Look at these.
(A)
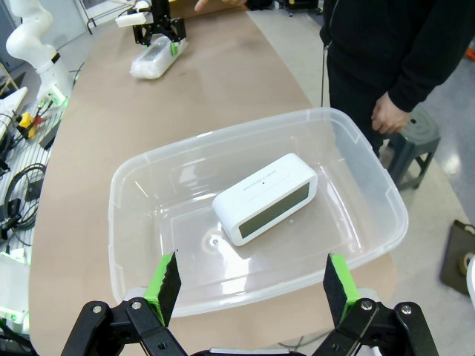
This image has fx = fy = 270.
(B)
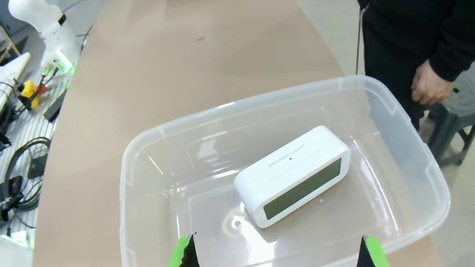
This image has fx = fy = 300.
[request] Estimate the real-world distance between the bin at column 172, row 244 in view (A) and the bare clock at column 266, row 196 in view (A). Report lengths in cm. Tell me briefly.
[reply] 15.9 centimeters
